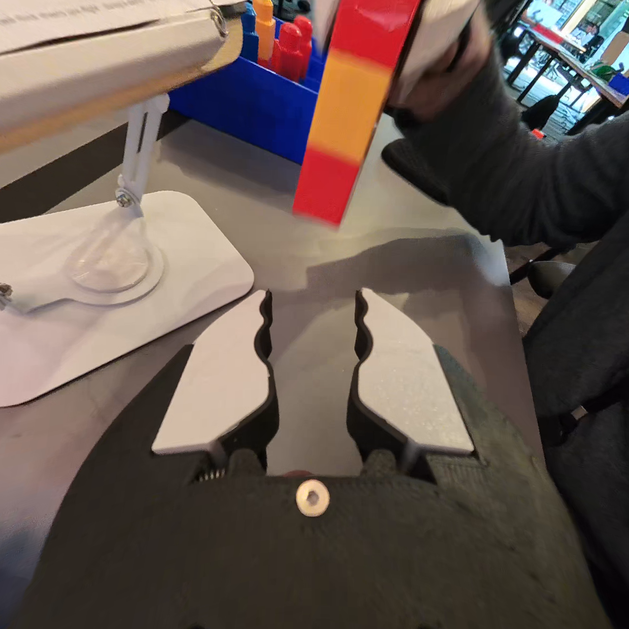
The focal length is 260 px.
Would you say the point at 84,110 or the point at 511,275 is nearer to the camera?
the point at 84,110

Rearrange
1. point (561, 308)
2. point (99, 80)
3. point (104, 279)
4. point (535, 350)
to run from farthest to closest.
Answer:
point (535, 350), point (561, 308), point (104, 279), point (99, 80)

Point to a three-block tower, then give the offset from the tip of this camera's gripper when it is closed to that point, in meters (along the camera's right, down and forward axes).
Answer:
(343, 112), offset (0.015, -0.090, -0.012)

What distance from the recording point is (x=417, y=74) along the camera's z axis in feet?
0.424

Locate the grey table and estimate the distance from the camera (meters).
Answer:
(391, 258), 0.378 meters

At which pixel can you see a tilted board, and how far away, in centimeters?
[102, 61], 10.8 centimeters

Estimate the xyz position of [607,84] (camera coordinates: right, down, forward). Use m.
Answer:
(3.266, -2.571, 2.944)

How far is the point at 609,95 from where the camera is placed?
2469 millimetres

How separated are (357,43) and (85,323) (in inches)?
10.36

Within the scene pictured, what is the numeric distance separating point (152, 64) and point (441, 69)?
21.2 centimetres

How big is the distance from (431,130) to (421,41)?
198mm

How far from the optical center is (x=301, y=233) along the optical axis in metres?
0.349

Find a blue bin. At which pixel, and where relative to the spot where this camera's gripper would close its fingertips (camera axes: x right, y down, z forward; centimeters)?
(258, 95), offset (-7.4, -28.2, 21.0)

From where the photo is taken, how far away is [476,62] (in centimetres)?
22.5

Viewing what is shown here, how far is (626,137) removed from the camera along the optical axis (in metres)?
0.279

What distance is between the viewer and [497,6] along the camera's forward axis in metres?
1.407

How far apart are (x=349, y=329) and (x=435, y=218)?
30.7 cm

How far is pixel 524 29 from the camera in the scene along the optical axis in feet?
12.852

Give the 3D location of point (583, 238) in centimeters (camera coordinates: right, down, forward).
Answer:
(35.9, -10.2, 35.2)

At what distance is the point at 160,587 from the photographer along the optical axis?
1.54 inches

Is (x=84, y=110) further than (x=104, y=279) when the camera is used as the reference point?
No
